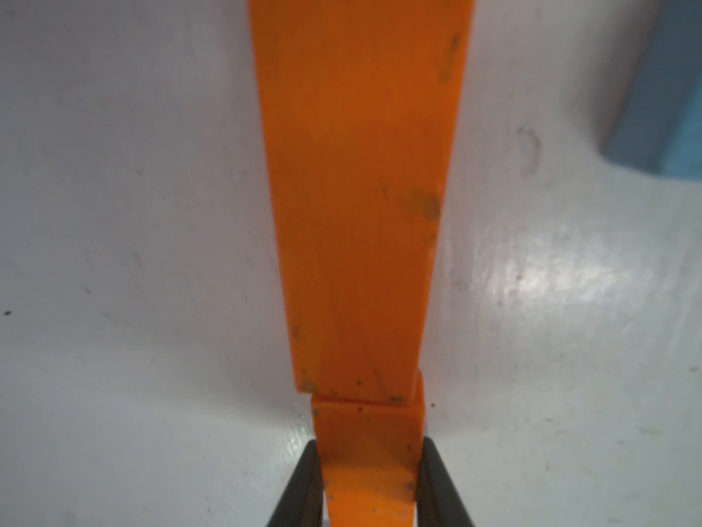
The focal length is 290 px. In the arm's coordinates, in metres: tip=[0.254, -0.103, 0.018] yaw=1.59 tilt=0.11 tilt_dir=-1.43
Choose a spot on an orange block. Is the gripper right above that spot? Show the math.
Orange block: at (369, 465)
Spot straight below the gripper: (353, 448)
Offset right in the image ≈ 0.006 m
Offset up in the image ≈ 0.013 m (measured parallel to the ground, though from here the point appears below the landing spot)
Image right, in the arm's axes = (cos(yaw), sin(yaw)) = (cos(1.59), sin(1.59)) = (-0.019, 1.000)
Image up, in the arm's axes = (-sin(yaw), cos(yaw)) = (-1.000, -0.019)
Move = offset right × image right + offset up × image up = 0.006 × (-0.019, 1.000) + 0.013 × (-1.000, -0.019) = (-0.013, 0.006) m
New position = tip + move = (0.254, -0.103) + (-0.013, 0.006) = (0.241, -0.097) m
Length of the move = √((-0.013)² + 0.006²) = 0.014 m
Lined up (within 0.02 m)? 0.014 < 0.02, so yes
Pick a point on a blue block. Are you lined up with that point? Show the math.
Blue block: at (690, 114)
Spot straight below the gripper: (353, 448)
Offset right in the image ≈ 0.049 m
Offset up in the image ≈ 0.090 m
Image right, in the arm's axes = (cos(yaw), sin(yaw)) = (cos(1.59), sin(1.59)) = (-0.019, 1.000)
Image up, in the arm's axes = (-sin(yaw), cos(yaw)) = (-1.000, -0.019)
Move = offset right × image right + offset up × image up = 0.049 × (-0.019, 1.000) + 0.090 × (-1.000, -0.019) = (-0.091, 0.047) m
New position = tip + move = (0.254, -0.103) + (-0.091, 0.047) = (0.163, -0.056) m
Length of the move = √((-0.091)² + 0.047²) = 0.102 m
Lined up (within 0.02 m)? 0.102 ≥ 0.02, so no
